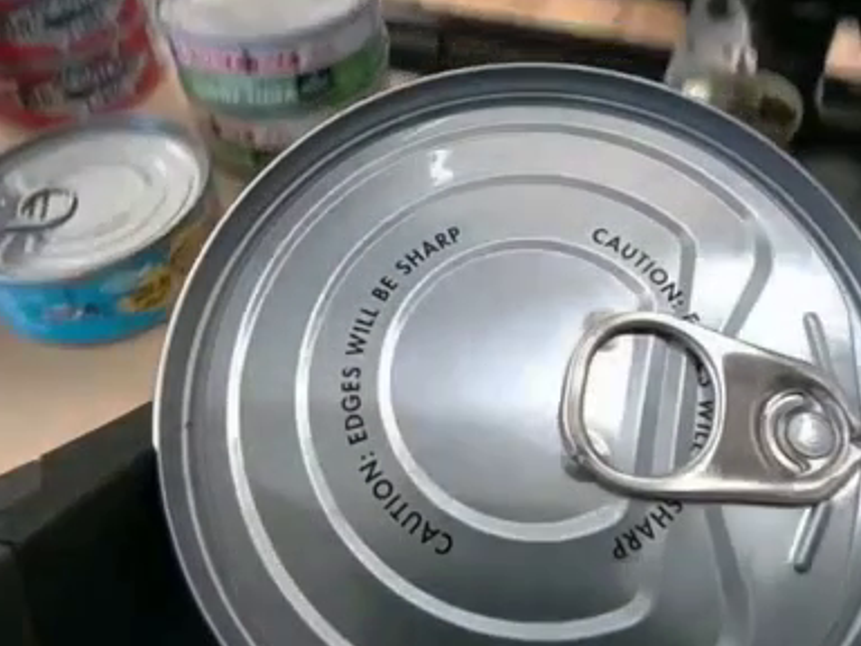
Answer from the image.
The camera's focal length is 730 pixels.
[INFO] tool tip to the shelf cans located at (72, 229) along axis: 4.6 in
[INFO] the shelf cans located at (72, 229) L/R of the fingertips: left
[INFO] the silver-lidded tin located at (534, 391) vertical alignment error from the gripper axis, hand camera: up: 0.6 in
